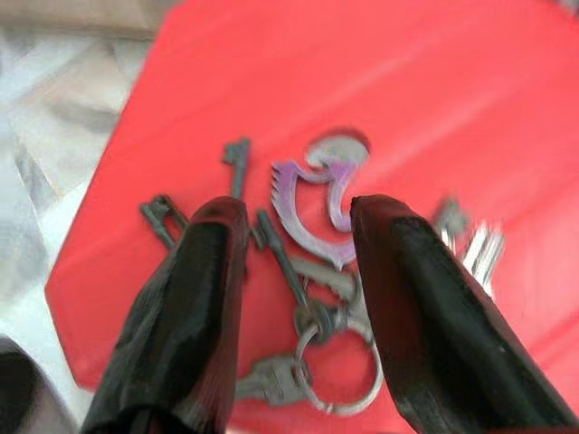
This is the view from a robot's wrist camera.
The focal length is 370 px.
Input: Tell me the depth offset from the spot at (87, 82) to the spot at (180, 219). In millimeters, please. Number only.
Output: -687
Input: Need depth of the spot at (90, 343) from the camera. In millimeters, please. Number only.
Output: 154
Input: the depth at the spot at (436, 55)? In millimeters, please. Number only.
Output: 183
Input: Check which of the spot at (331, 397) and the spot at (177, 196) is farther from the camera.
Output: spot at (177, 196)
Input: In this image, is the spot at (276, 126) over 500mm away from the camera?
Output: No
